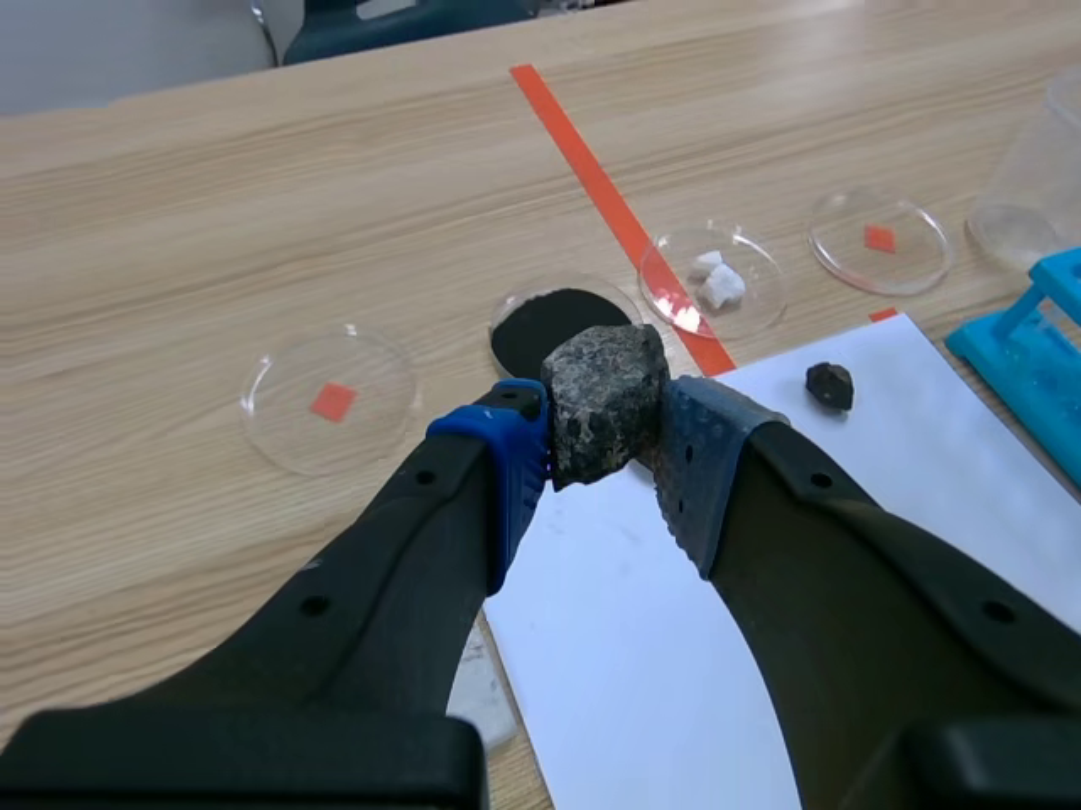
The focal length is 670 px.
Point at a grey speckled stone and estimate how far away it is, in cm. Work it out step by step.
Pixel: (605, 378)
Edge pixels: (599, 326), (615, 470)
Apparent size = sqrt((615 - 599)^2 + (470 - 326)^2) = 145 px
True size: about 3.2 cm
Depth = focal length * true size / apparent size = 670 * 3.2 / 145 = 14.8 cm
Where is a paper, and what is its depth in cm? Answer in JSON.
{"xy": [639, 691], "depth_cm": 28.4}
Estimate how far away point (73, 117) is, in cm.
48.2
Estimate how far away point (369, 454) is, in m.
0.340
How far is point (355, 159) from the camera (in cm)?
46.4
